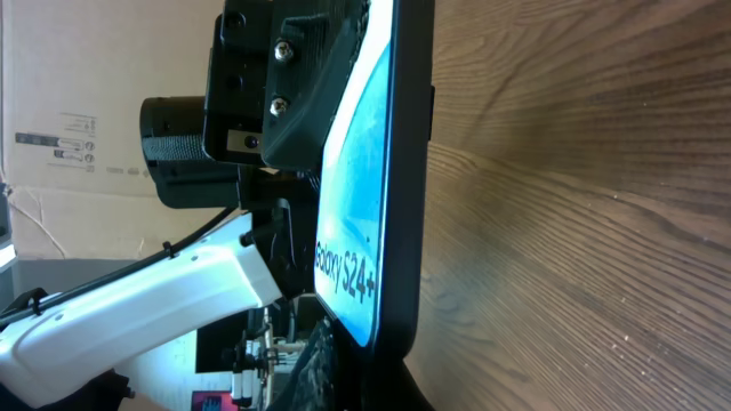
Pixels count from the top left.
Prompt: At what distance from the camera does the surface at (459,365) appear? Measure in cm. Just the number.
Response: 37.9

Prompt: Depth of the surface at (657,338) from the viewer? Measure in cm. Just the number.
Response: 20.4

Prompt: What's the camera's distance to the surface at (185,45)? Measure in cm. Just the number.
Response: 74.7

